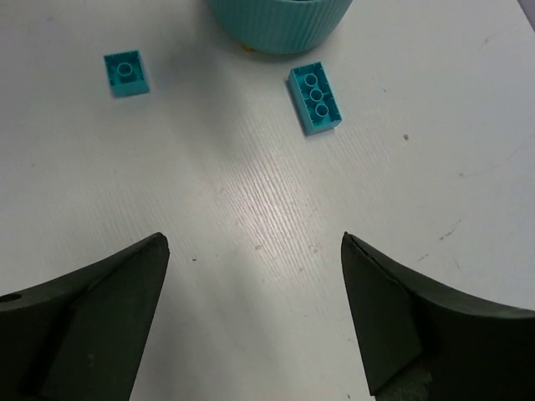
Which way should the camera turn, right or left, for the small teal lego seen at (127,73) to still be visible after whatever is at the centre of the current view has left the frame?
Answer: left
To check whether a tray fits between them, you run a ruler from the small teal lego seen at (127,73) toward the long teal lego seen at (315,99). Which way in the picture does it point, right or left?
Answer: right
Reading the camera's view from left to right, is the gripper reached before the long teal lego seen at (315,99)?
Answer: yes
